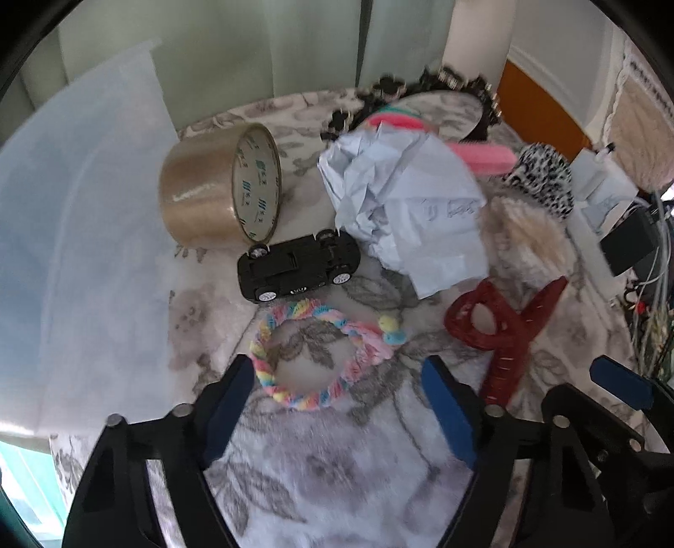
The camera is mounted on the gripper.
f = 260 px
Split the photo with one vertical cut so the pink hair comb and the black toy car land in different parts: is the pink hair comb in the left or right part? Right.
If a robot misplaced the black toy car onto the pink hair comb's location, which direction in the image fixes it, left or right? Left.
